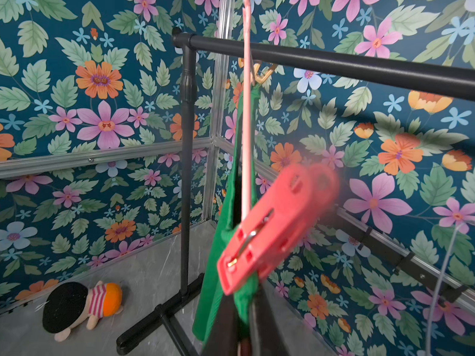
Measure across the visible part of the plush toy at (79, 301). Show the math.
Real size ≈ 13.5 cm
Endpoints: (71, 282), (90, 329)
Size in pixels = √((90 - 71)² + (329 - 282)²) = 51 px
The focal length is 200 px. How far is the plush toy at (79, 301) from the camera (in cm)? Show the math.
Depth = focal length × real size / size in pixels = 200 × 13.5 / 51 = 52.9 cm
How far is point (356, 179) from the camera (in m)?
0.488
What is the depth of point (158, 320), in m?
0.597
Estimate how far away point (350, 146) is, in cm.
48.2
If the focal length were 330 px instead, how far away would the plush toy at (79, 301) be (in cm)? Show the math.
Depth = focal length × real size / size in pixels = 330 × 13.5 / 51 = 87.4 cm
